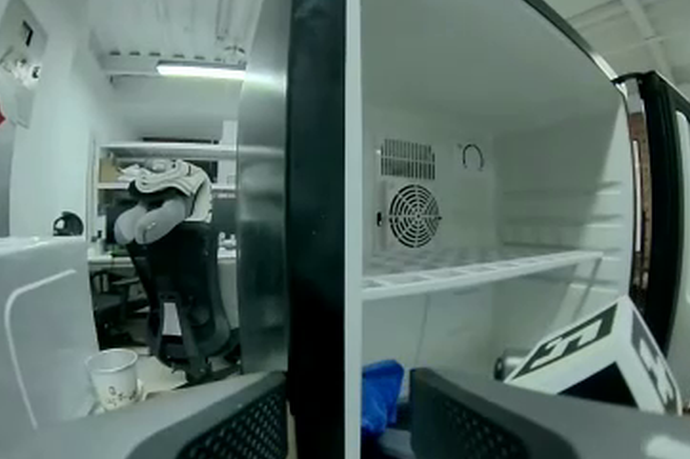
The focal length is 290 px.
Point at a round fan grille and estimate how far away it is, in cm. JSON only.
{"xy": [414, 214], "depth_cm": 35.7}
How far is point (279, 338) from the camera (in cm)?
10.9
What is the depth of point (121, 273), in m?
2.160
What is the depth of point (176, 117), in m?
2.999
